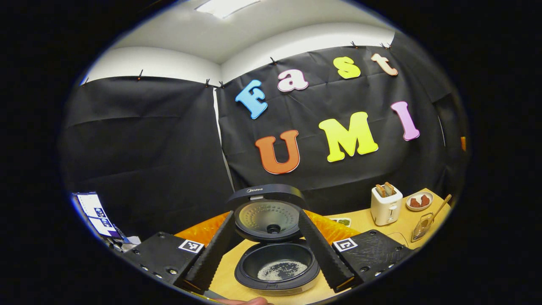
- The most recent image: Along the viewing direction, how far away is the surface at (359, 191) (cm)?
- Depth: 67 centimeters.
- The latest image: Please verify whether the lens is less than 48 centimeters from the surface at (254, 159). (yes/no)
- no
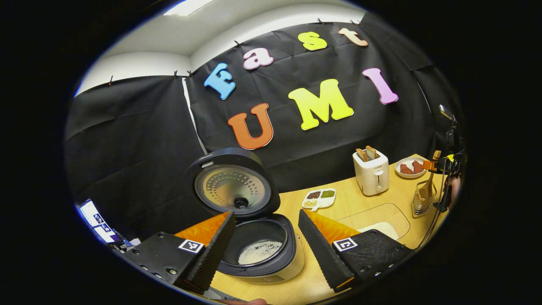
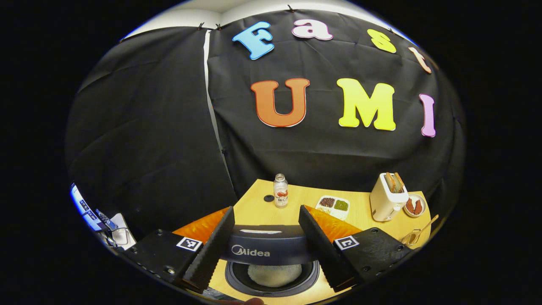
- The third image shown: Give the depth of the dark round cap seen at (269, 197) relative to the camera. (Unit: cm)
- Close to 62 centimeters.
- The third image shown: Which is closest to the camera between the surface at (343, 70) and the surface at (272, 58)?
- The surface at (343, 70) is closer.
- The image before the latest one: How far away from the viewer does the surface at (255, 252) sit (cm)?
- Depth: 29 centimeters.
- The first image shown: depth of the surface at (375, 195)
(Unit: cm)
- It's about 43 centimeters away.
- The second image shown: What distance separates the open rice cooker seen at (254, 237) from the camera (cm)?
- Roughly 34 centimeters.
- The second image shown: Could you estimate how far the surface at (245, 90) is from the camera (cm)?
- Somewhere near 84 centimeters.
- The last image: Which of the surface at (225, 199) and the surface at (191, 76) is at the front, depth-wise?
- The surface at (191, 76) is closer.
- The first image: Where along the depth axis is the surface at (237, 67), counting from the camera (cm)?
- Close to 131 centimeters.
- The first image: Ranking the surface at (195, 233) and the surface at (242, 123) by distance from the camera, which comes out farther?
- The surface at (242, 123) is deeper.
